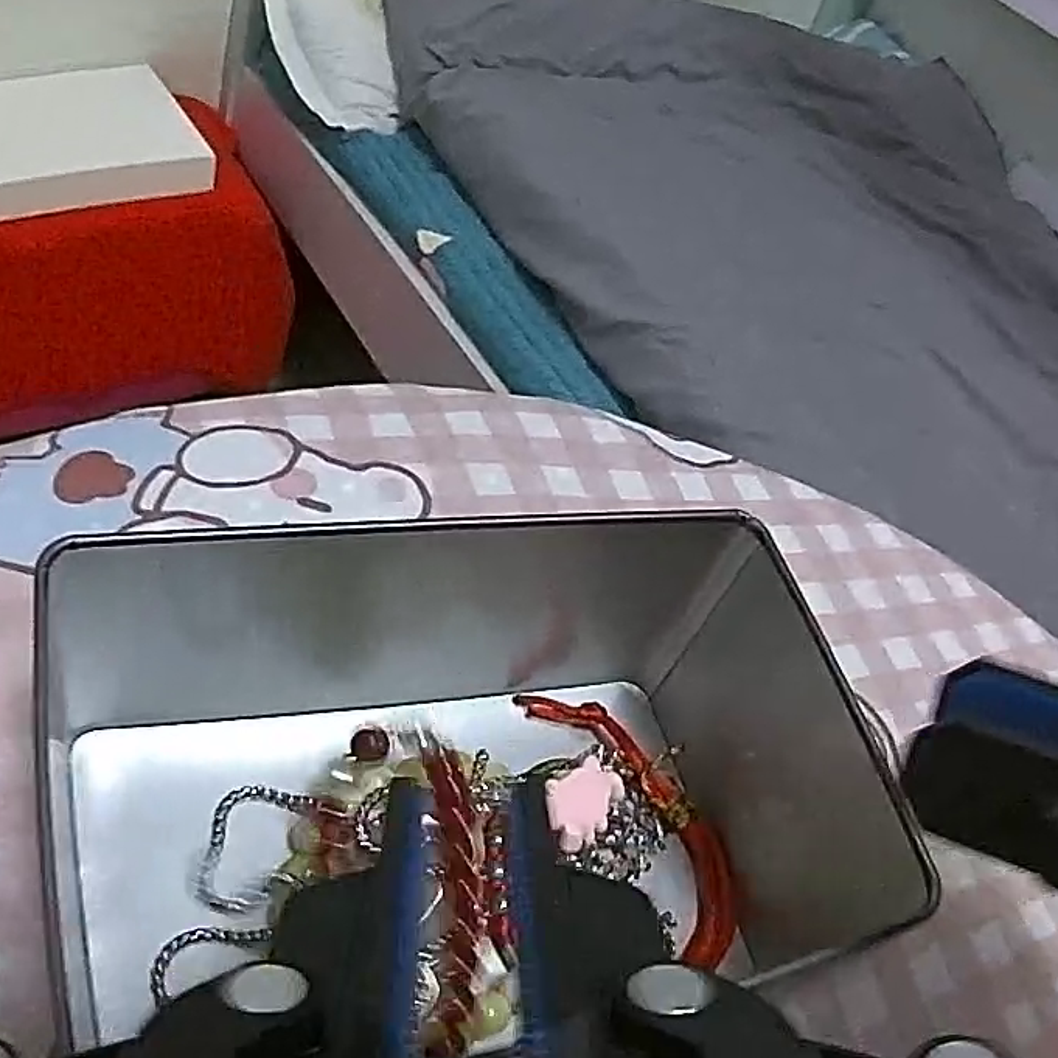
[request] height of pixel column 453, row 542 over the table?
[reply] 6.0 centimetres
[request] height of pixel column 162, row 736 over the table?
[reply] 0.0 centimetres
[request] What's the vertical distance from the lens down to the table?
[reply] 18.9 centimetres
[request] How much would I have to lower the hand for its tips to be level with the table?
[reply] 7.0 centimetres
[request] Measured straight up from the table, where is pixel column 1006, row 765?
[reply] 10.7 centimetres
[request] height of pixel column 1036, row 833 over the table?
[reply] 10.7 centimetres
